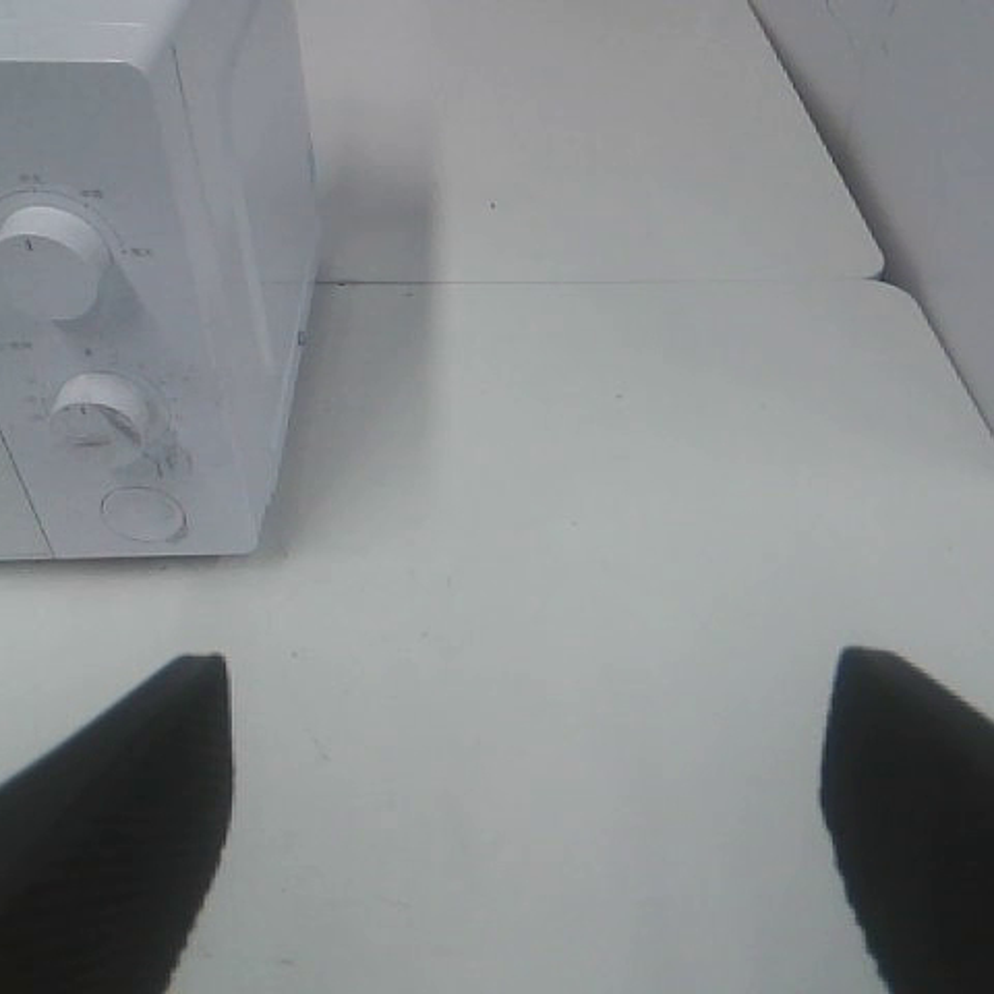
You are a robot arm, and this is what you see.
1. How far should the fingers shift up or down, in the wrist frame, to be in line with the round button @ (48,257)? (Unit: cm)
up: 0.9 cm
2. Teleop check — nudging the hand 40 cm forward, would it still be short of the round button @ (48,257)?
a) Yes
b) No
b
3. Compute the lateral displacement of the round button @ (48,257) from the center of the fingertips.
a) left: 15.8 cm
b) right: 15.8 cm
a
